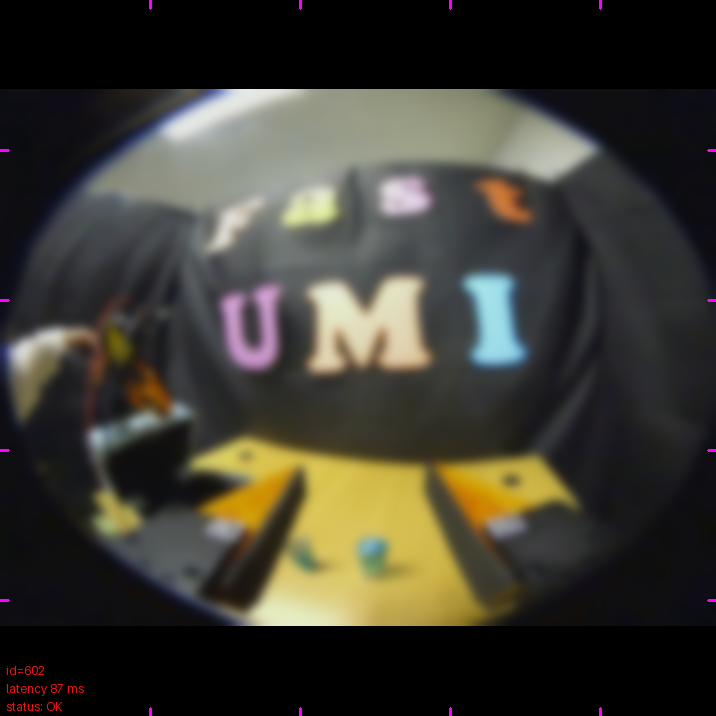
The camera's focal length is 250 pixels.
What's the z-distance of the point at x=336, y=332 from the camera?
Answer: Roughly 0.723 meters from the viewpoint.
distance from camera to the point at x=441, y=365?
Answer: It's roughly 0.649 meters from the lens.
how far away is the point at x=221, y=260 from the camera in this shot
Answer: Approximately 0.860 meters.
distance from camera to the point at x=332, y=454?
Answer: Roughly 0.752 meters.
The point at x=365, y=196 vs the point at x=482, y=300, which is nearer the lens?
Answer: The point at x=482, y=300 is closest.
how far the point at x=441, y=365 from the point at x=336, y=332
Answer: 0.333 meters
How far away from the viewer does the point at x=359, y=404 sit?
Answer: The depth is 0.703 meters.
